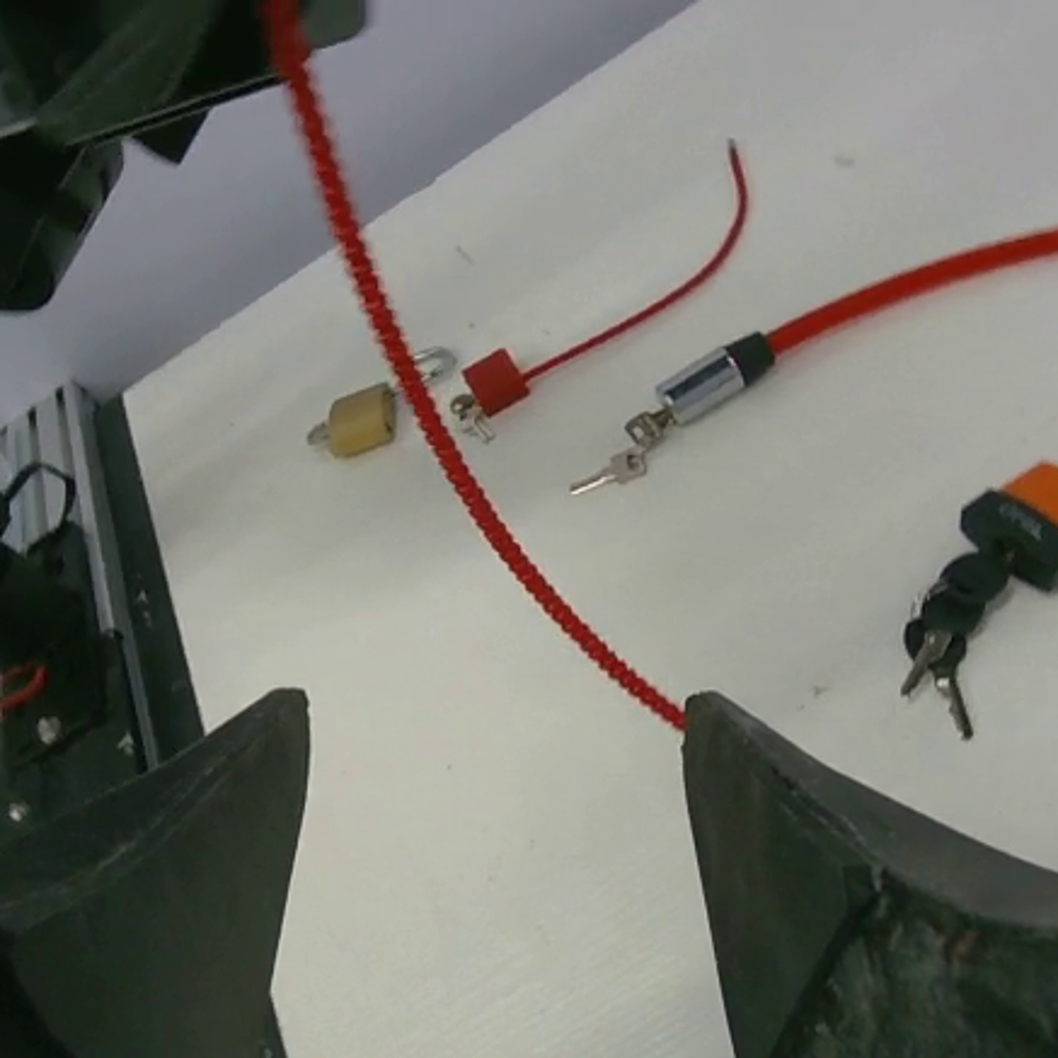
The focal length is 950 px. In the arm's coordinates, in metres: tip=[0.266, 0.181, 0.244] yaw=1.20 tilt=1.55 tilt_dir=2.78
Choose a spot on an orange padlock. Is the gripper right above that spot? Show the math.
Orange padlock: at (1042, 521)
Where the gripper would land: (785, 1043)
Offset right in the image ≈ 0.133 m
Offset up in the image ≈ 0.168 m
Image right, in the arm's axes = (cos(yaw), sin(yaw)) = (cos(1.20), sin(1.20)) = (0.362, 0.932)
Image up, in the arm's axes = (-sin(yaw), cos(yaw)) = (-0.932, 0.362)
Move = offset right · image right + offset up · image up = 0.133 · (0.362, 0.932) + 0.168 · (-0.932, 0.362) = (-0.108, 0.185) m
Target = tip + move = (0.266, 0.181) + (-0.108, 0.185) = (0.158, 0.366) m
Distance to move = √((-0.108)² + 0.185²) = 0.214 m
Lined up (within 0.02 m)? 0.214 ≥ 0.02, so no
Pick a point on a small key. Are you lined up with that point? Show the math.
Small key: at (606, 473)
Where the gripper would land: (785, 1043)
Offset right in the image ≈ -0.041 m
Offset up in the image ≈ 0.280 m
Image right, in the arm's axes = (cos(yaw), sin(yaw)) = (cos(1.20), sin(1.20)) = (0.362, 0.932)
Image up, in the arm's axes = (-sin(yaw), cos(yaw)) = (-0.932, 0.362)
Move = offset right · image right + offset up · image up = -0.041 · (0.362, 0.932) + 0.280 · (-0.932, 0.362) = (-0.276, 0.063) m
Target = tip + move = (0.266, 0.181) + (-0.276, 0.063) = (-0.010, 0.244) m
Distance to move = √((-0.276)² + 0.063²) = 0.283 m
Lined up (within 0.02 m)? 0.283 ≥ 0.02, so no
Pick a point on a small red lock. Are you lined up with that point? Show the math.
Small red lock: at (495, 381)
Where the gripper would land: (785, 1043)
Offset right in the image ≈ -0.098 m
Offset up in the image ≈ 0.363 m
Image right, in the arm's axes = (cos(yaw), sin(yaw)) = (cos(1.20), sin(1.20)) = (0.362, 0.932)
Image up, in the arm's axes = (-sin(yaw), cos(yaw)) = (-0.932, 0.362)
Move = offset right · image right + offset up · image up = -0.098 · (0.362, 0.932) + 0.363 · (-0.932, 0.362) = (-0.374, 0.040) m
Target = tip + move = (0.266, 0.181) + (-0.374, 0.040) = (-0.108, 0.221) m
Distance to move = √((-0.374)² + 0.040²) = 0.376 m
Lined up (within 0.02 m)? 0.376 ≥ 0.02, so no
